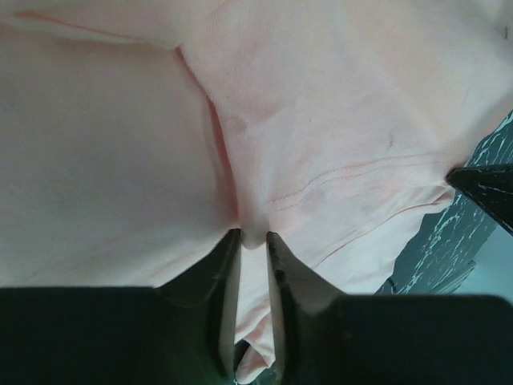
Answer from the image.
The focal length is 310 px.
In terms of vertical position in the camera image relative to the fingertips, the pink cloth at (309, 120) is further up.
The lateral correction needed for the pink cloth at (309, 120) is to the right.
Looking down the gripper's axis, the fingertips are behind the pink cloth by 3.4 cm.
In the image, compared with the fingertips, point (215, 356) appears lower.
